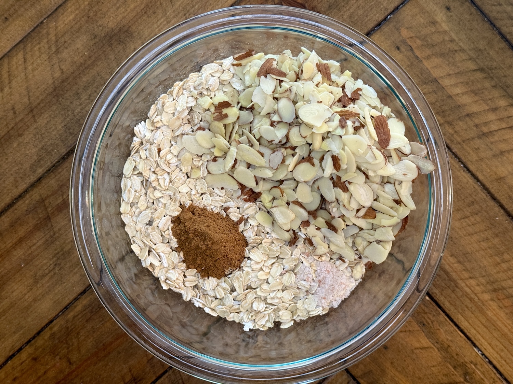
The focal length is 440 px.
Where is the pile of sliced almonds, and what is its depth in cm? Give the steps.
Location: (311, 154)
Edges: (218, 91), (405, 220)
Size in pixels = sqrt((405 - 218)^2 + (220 - 91)^2) = 227 px
Physical size: about 14.2 cm
Depth = focal length * physical size / size in pixels = 440 * 14.2 / 227 = 27.5 cm
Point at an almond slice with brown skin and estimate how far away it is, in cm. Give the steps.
Location: (382, 130)
Edges: (379, 114), (385, 147)
Size in pixels = sqrt((385 - 379)^2 + (147 - 114)^2) = 34 px
Physical size: about 2.0 cm
Depth = focal length * physical size / size in pixels = 440 * 2.0 / 34 = 25.9 cm
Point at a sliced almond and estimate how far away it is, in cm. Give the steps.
Location: (314, 113)
Edges: (297, 113), (332, 113)
Size in pixels = 332 - 297 = 35 px
Physical size: about 2.0 cm
Depth = focal length * physical size / size in pixels = 440 * 2.0 / 35 = 25.1 cm
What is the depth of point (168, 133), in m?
0.283
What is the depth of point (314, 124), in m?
0.258
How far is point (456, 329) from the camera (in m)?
0.312
